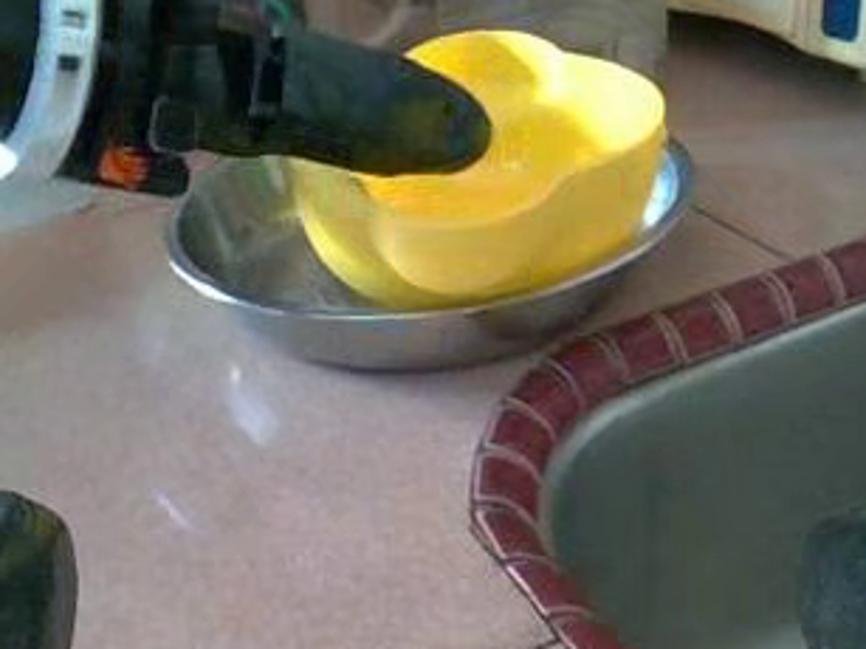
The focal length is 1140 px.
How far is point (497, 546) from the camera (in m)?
0.261
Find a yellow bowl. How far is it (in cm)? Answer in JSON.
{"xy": [548, 204], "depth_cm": 29.5}
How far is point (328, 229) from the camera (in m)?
0.321
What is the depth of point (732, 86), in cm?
46.0
